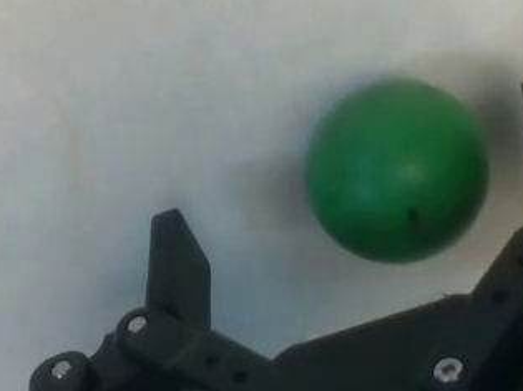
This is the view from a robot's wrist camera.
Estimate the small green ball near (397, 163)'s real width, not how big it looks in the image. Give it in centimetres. 4.2
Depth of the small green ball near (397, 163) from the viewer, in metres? 0.224
